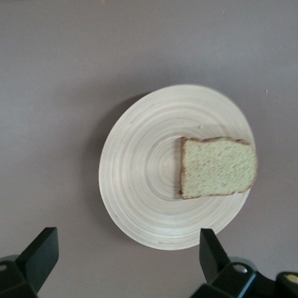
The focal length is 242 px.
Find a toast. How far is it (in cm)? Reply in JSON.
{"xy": [217, 166], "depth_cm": 44.4}
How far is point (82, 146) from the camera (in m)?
0.414
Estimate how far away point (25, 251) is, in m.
0.122
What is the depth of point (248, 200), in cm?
54.3
